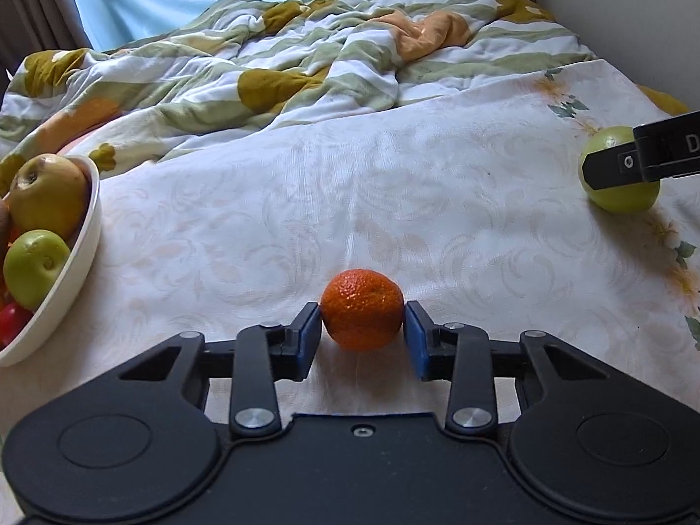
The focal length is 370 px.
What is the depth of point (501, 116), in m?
0.253
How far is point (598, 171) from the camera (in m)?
0.171
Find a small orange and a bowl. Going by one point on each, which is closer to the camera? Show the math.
Small orange: at (361, 305), depth ≈ 13.8 cm
Bowl: at (59, 300), depth ≈ 16.0 cm
Comparison: 13.8 < 16.0
Answer: small orange
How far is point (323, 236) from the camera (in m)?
0.200
